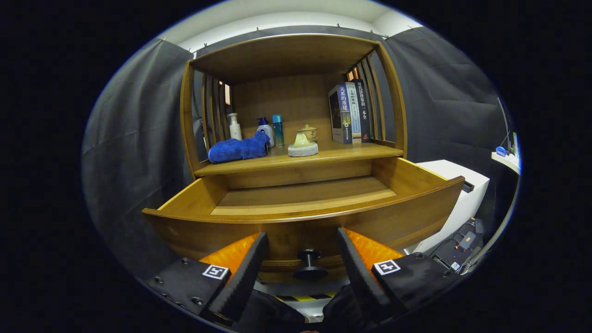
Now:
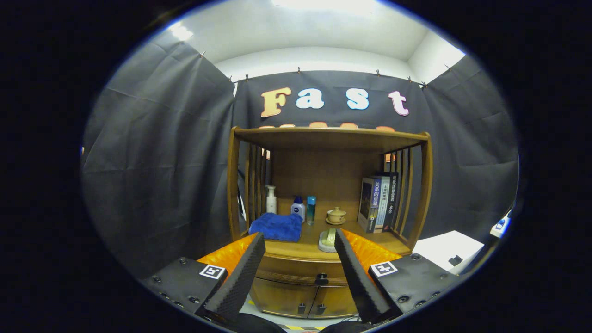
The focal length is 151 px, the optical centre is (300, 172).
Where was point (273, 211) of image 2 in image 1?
[237, 137]
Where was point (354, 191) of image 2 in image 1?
[322, 109]
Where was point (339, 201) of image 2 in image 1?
[308, 120]
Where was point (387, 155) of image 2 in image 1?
[349, 74]
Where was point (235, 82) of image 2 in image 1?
[194, 52]
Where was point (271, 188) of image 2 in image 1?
[232, 114]
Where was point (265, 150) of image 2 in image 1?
[224, 83]
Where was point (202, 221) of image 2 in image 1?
[176, 184]
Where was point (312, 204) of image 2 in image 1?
[278, 122]
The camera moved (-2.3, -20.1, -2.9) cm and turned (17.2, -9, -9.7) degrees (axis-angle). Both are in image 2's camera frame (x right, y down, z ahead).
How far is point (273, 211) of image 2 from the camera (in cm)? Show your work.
In image 1: (237, 137)
Lens distortion: too large to triangulate
Estimated depth ≈ 63.7 cm
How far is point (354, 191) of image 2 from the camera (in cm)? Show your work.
In image 1: (322, 109)
Lens distortion: too large to triangulate
Estimated depth ≈ 68.7 cm
